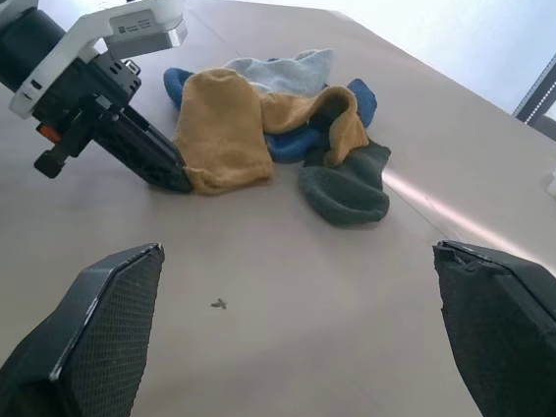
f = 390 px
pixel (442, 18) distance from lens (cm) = 83.1
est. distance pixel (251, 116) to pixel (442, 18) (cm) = 69.0
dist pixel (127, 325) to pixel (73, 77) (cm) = 19.7
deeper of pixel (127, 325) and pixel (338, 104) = pixel (338, 104)
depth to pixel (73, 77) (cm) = 21.8
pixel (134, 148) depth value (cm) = 25.1
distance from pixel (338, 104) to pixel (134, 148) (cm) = 17.9
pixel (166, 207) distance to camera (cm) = 26.6
